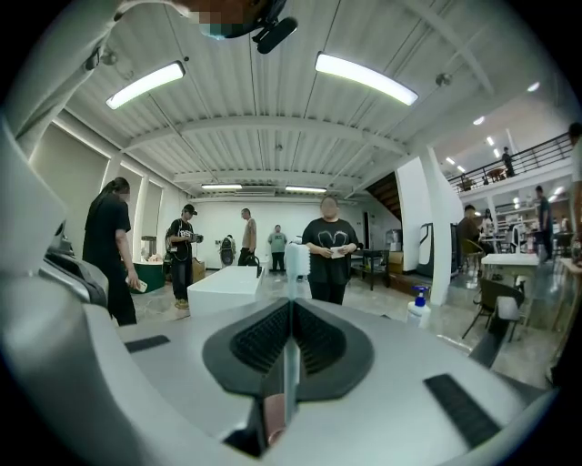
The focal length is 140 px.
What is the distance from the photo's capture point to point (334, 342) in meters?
0.058

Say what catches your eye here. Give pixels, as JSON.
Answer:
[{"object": "pale toothbrush", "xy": [291, 359]}, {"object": "pink cup", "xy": [273, 423]}]
